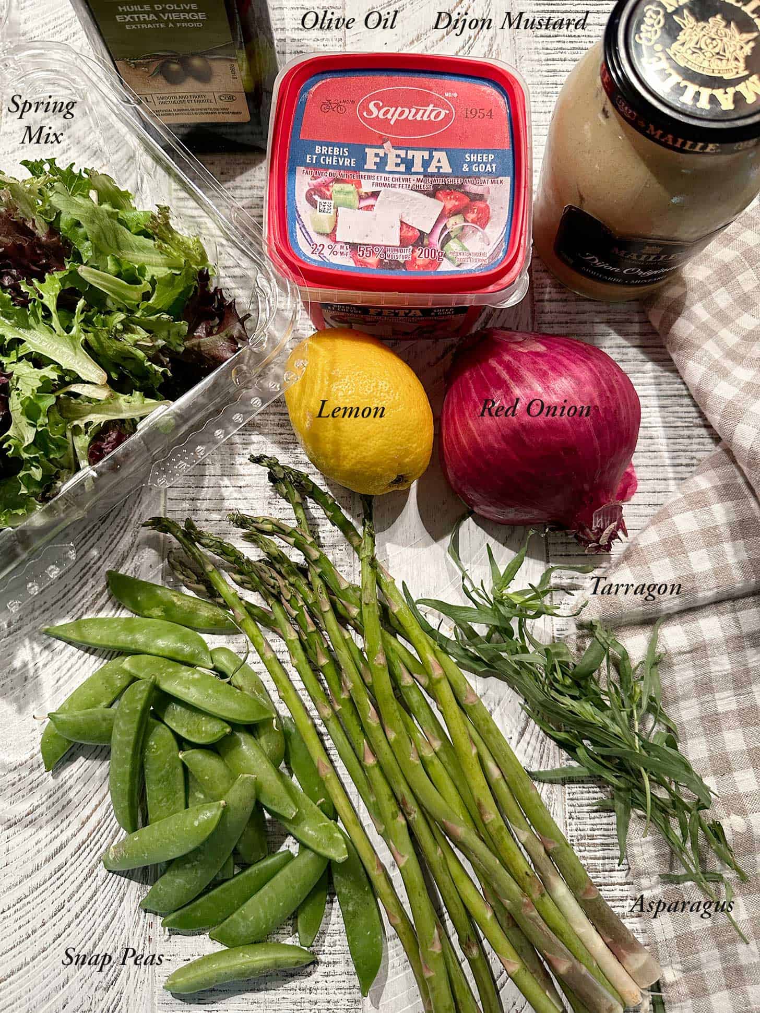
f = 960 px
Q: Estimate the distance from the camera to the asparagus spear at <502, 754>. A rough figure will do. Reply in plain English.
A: 0.40 m or so.
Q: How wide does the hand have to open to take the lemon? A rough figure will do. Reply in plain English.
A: Roughly 0.05 m.
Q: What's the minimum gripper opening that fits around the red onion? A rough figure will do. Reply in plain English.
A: It's about 0.09 m across.
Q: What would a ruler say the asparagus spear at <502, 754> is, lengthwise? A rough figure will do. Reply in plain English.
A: It comes to about 0.26 m.
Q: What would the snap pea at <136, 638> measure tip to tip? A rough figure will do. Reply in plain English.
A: 0.07 m.
